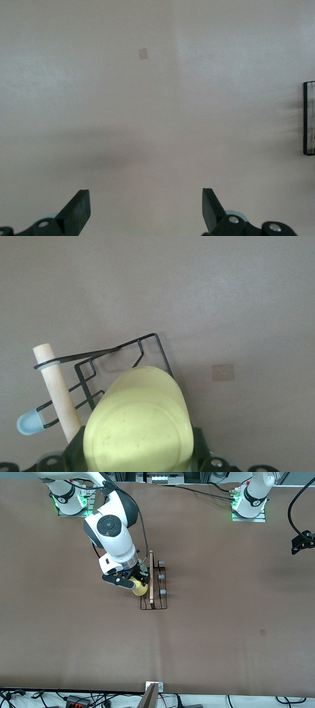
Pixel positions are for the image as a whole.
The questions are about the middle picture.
Depth to the yellow cup at <139, 437>, please. [m]
0.124 m
What's the distance from my viewpoint to the rod at <58, 390>? [m]
0.178 m
Estimate the camera's range to the point at <160, 333>. [m]
0.343 m
Estimate depth: the point at <105, 264>. [m]
0.347 m
